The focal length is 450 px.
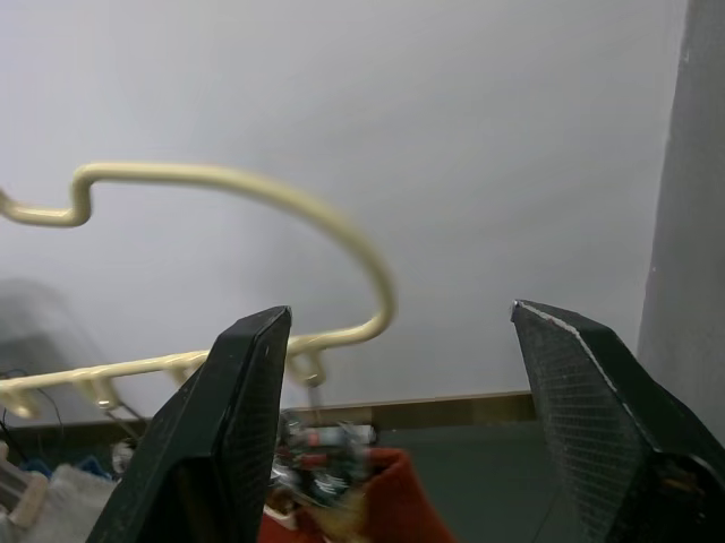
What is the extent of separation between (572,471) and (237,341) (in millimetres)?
64

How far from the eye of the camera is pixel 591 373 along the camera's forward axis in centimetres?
7.3

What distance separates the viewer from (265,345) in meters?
0.083

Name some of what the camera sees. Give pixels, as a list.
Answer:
- hanger wire (228, 180)

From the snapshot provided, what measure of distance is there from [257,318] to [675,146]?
0.824 m

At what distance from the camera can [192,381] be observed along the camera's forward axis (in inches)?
2.92

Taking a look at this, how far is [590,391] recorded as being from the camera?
2.87 inches

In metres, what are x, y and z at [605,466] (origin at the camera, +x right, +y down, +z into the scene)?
(0.037, 0.030, 0.068)

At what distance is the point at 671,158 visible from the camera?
718 millimetres

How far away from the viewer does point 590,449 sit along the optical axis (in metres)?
0.072

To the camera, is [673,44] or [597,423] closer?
[597,423]

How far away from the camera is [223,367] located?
0.242 ft

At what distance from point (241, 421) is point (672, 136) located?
33.57 inches

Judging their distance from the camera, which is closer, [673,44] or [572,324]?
[572,324]

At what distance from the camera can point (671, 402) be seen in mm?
66

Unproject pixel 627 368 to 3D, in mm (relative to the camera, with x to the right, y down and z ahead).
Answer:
(42, 16, 71)
